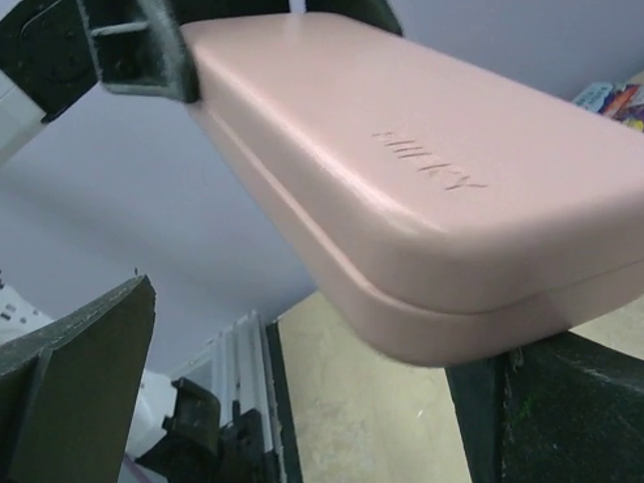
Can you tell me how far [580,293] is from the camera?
8.7 centimetres

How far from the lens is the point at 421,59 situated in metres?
0.138

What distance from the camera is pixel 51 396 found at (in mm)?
87

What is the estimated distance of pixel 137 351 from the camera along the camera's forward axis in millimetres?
133

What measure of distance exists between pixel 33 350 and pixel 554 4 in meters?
0.752

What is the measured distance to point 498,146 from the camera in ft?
0.307

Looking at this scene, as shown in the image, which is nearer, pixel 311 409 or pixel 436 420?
pixel 436 420

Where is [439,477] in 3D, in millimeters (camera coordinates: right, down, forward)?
(103, 206, 456)

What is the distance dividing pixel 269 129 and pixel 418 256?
0.165 ft

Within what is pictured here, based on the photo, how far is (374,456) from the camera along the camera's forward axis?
0.510 m

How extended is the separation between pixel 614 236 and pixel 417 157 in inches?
1.32

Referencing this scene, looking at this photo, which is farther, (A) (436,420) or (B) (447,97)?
(A) (436,420)

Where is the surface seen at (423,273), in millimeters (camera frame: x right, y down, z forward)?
(15, 5, 75)

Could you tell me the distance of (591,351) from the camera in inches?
3.51

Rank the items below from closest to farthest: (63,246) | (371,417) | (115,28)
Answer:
(115,28)
(371,417)
(63,246)

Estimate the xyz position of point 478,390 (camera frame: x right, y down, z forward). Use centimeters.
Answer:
(3.5, 3.3, 11.6)

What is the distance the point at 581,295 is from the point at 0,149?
34.4 cm

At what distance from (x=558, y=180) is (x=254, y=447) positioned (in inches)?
22.87

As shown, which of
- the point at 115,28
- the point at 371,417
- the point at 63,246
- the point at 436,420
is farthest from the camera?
the point at 63,246

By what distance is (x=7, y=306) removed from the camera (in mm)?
418

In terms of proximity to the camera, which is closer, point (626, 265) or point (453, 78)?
point (626, 265)

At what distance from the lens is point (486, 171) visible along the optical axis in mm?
86

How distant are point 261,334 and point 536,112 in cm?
70.5
